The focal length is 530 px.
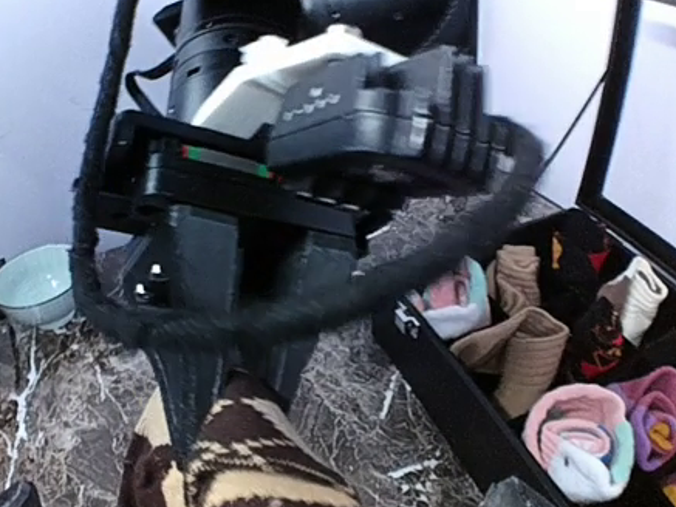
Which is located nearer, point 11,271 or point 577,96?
point 11,271

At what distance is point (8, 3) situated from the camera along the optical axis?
458mm

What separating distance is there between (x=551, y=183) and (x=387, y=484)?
51.6cm

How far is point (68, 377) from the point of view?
17.33 inches

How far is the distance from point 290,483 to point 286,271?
68mm

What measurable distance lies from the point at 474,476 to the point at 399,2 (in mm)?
320

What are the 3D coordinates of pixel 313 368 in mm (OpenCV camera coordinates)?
(-21, 101, 458)

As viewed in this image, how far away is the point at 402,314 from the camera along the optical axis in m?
0.405

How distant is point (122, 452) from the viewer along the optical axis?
1.240ft

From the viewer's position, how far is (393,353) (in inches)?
17.88

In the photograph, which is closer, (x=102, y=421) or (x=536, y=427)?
(x=536, y=427)

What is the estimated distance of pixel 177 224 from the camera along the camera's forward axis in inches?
5.54

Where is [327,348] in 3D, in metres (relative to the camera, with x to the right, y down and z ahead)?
(-0.009, 0.087, 0.480)

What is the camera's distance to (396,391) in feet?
1.428

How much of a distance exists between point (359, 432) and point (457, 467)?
8.2cm

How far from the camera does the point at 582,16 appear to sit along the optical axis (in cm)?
56.9

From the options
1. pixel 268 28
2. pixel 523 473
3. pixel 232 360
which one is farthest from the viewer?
pixel 523 473

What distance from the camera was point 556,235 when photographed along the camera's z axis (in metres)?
0.484

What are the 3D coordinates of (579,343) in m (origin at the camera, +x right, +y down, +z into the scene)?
(0.179, 0.066, 0.362)

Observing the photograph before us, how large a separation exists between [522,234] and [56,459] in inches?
18.39

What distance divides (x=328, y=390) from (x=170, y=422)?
0.978 ft

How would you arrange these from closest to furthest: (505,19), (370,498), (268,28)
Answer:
(268,28) → (370,498) → (505,19)

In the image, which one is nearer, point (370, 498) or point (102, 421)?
point (370, 498)
